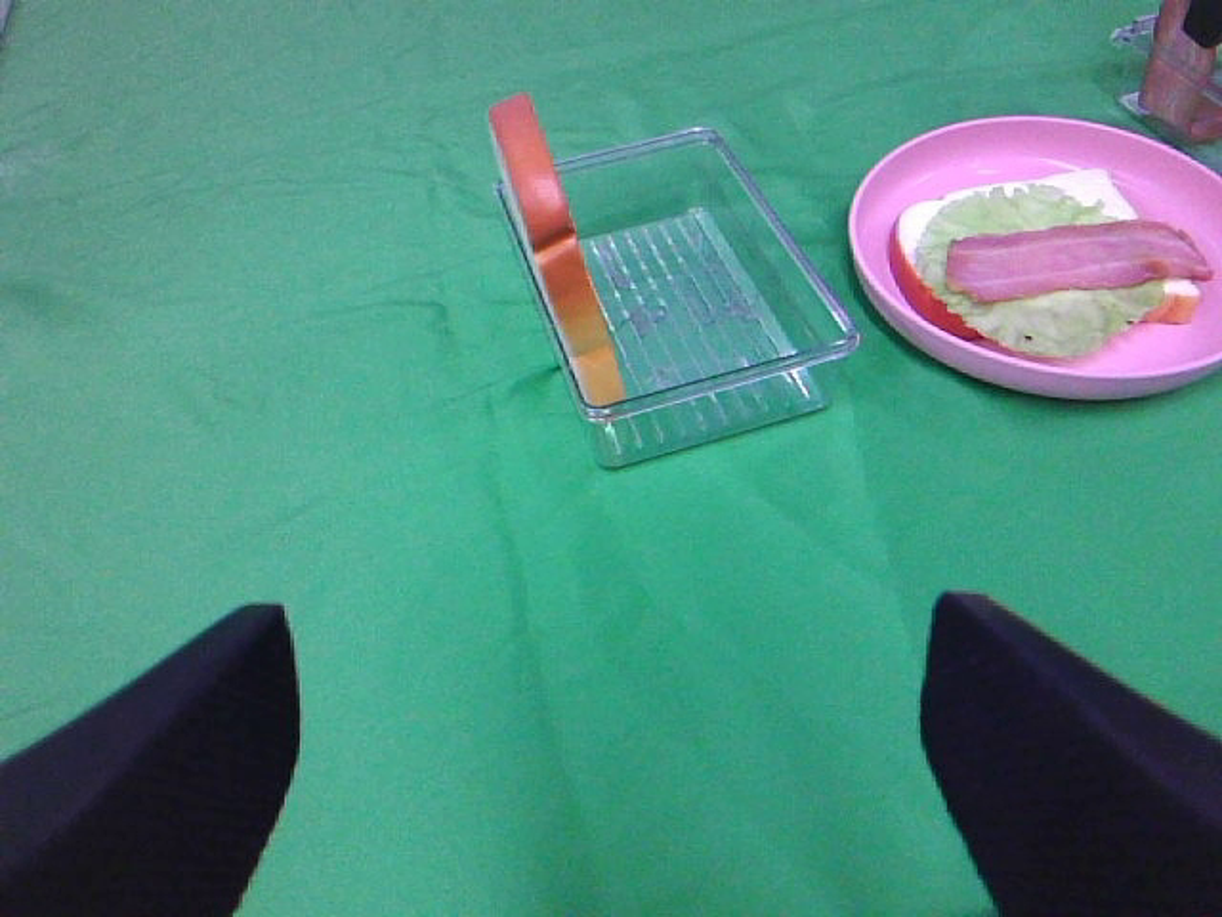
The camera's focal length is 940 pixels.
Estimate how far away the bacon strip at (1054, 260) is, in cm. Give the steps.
Real size: about 13.0 cm
Endpoints: (945, 272), (1194, 246)
Size in pixels = sqrt((1194 - 945)^2 + (272 - 246)^2) = 250 px
Distance from the camera = focal length * real size / size in pixels = 940 * 13.0 / 250 = 48.9 cm
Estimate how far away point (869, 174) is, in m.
0.534
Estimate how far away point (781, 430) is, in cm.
45.8
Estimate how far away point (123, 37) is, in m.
0.777
